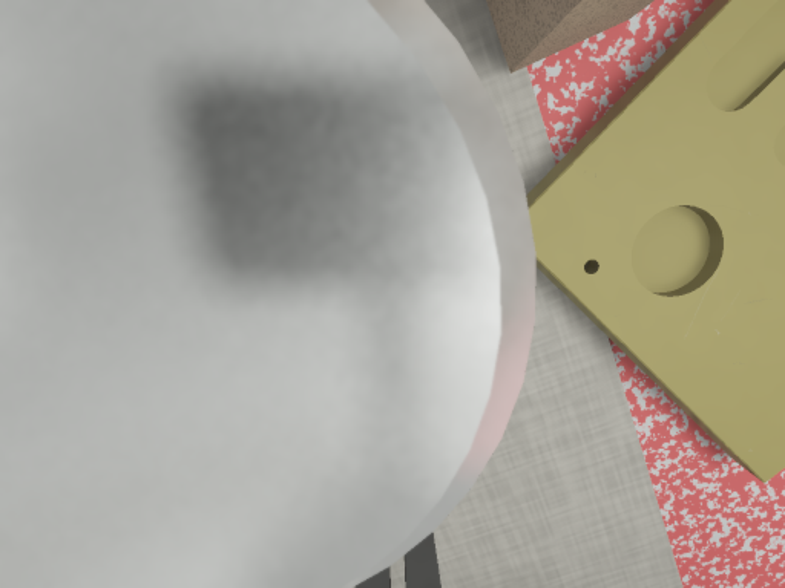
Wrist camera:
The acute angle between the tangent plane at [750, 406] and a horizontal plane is 0 deg.
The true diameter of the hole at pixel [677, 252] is 0.03m.
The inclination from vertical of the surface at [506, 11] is 0 deg.
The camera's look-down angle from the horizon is 77 deg.
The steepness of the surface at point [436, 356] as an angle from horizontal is 0 deg.
